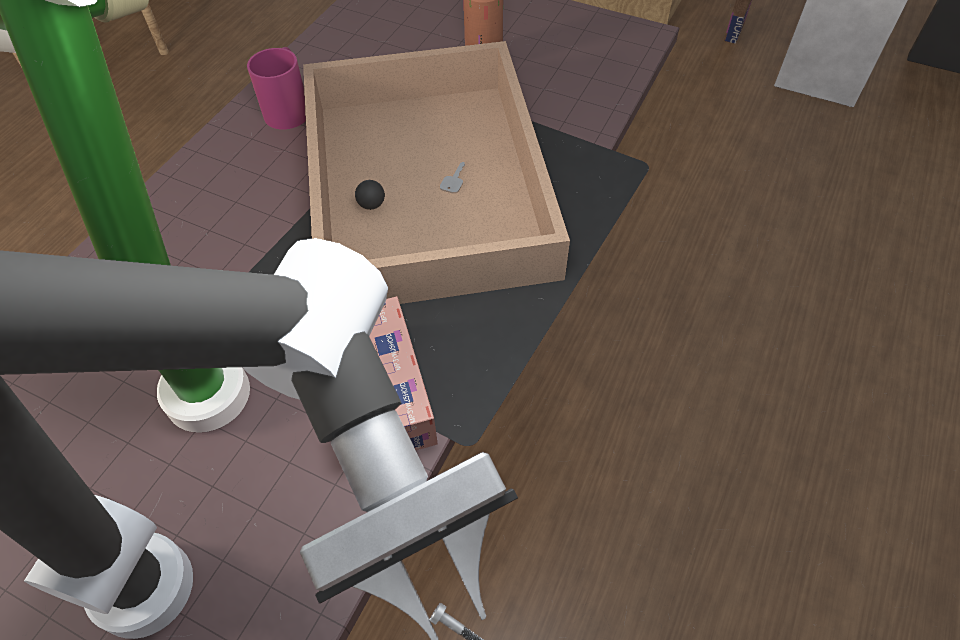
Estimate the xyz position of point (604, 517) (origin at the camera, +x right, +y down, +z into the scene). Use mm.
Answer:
(247, 391, 1428)

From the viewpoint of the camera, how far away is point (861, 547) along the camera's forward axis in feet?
4.551

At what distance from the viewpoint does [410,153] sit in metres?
1.043

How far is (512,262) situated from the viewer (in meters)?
0.864

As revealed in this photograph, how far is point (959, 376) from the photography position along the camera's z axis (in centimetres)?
160.0

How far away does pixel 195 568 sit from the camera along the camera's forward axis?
0.711 m

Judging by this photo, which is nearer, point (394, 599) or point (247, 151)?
point (394, 599)

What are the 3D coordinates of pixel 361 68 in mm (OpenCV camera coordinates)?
(-174, -368, 1055)

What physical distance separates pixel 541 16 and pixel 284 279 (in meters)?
0.989

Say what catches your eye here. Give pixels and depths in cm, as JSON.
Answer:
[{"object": "ball", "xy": [369, 194], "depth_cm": 95.0}, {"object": "key", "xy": [453, 181], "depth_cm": 100.5}]

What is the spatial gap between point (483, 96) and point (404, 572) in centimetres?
85.6

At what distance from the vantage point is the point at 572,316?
5.602 ft

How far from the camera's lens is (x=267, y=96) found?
103.4cm

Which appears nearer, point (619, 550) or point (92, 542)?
point (92, 542)

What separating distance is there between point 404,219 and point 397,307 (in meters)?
0.199

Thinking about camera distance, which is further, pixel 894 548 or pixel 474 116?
pixel 894 548

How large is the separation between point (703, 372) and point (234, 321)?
4.579 feet

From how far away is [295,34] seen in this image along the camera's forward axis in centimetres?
237.2
